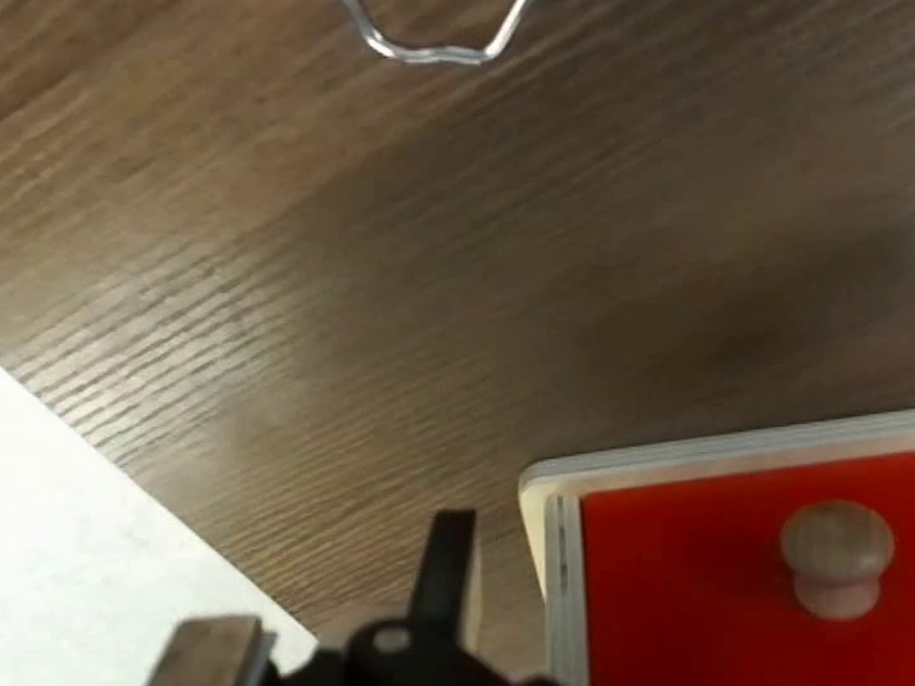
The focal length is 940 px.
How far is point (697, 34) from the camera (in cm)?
19.4
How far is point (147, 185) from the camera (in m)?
0.217
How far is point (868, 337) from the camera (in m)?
0.238
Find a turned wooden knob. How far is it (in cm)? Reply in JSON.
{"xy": [833, 535], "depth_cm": 19.8}
